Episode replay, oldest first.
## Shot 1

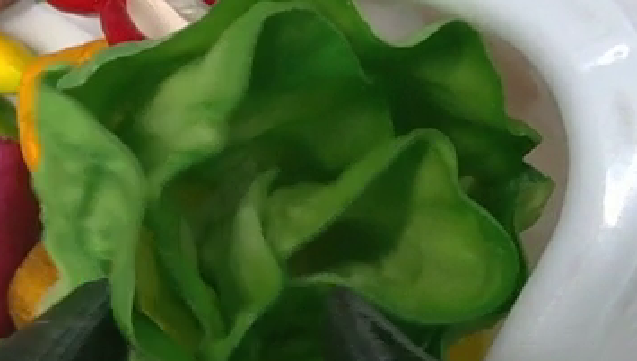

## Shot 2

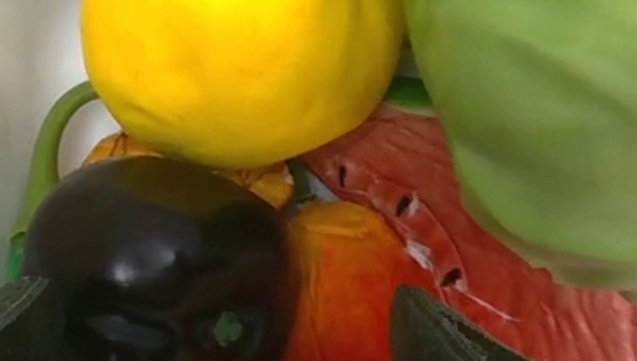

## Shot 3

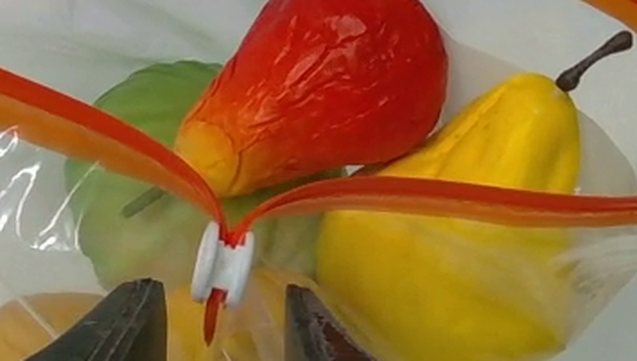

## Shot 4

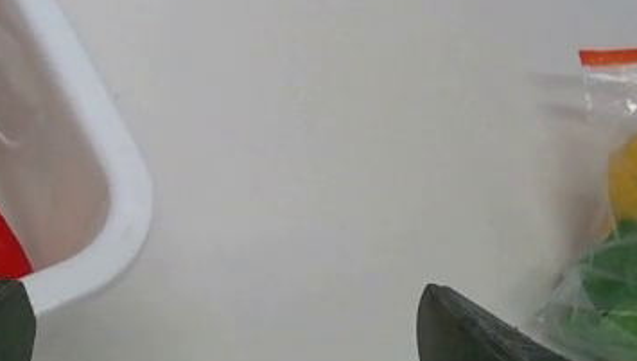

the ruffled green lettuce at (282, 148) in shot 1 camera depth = 14.6 cm
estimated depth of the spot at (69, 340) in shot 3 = 10.5 cm
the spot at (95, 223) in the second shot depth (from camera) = 15.2 cm
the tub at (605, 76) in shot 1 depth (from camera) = 13.2 cm
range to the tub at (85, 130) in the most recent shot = 29.1 cm
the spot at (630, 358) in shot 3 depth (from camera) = 32.5 cm
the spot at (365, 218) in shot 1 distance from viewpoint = 14.6 cm
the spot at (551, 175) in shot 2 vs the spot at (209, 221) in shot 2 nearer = the spot at (551, 175) in shot 2
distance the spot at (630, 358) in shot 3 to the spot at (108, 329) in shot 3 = 27.1 cm
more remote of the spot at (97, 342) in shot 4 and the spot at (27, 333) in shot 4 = the spot at (97, 342) in shot 4
